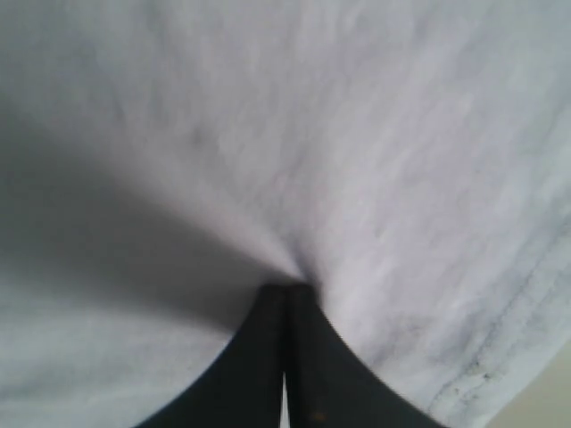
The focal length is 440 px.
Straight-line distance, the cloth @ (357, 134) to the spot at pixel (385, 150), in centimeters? The distance is about 0.9 centimeters.
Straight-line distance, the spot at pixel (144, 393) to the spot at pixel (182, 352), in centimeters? The distance is about 1.9 centimeters.
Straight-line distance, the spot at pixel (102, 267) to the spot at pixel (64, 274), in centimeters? The distance is about 0.8 centimeters.
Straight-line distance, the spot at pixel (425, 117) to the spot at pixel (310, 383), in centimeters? The distance is about 6.3 centimeters.
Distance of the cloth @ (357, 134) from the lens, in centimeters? Looks like 10.0 centimeters.
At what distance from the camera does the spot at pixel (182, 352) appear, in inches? That's 4.8 inches.
